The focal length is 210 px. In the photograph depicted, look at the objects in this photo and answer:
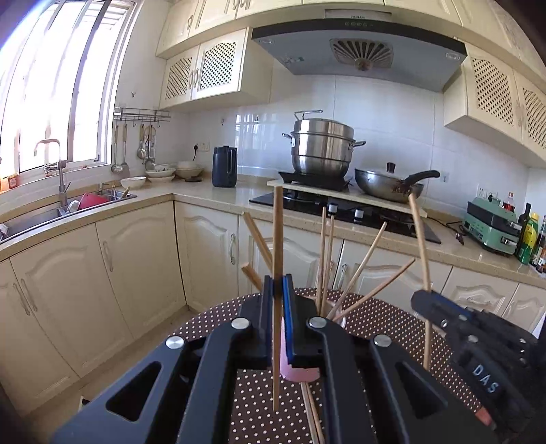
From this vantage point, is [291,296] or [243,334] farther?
[291,296]

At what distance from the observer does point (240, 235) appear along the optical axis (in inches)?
33.20

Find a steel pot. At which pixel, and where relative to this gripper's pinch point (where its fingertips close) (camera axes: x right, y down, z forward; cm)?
(322,147), offset (19.4, -36.3, 66.2)

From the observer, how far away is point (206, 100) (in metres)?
1.089

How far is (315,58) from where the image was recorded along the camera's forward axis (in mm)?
816

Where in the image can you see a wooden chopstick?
(277, 239)

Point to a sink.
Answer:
(41,219)

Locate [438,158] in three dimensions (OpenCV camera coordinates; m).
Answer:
(0.907, -0.387, 0.861)

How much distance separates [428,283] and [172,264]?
115.2 cm

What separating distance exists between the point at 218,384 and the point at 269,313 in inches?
1.73

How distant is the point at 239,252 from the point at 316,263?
1.086 feet

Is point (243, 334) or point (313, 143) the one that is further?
point (313, 143)

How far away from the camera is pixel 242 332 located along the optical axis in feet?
0.241

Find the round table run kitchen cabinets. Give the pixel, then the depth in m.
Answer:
(137, 266), 0.825 m

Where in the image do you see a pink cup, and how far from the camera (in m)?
(300, 372), 0.239 m

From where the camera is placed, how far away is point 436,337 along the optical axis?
30.4 centimetres

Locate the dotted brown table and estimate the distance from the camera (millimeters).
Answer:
(392, 318), 380 millimeters

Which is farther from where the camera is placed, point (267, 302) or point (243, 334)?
point (267, 302)

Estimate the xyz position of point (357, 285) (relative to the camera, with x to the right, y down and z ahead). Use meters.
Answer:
(0.289, 0.198, 0.684)

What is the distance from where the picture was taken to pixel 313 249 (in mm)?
720

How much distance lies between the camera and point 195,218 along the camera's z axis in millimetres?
933

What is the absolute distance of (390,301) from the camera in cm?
64.1

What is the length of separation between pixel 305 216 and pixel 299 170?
266 mm
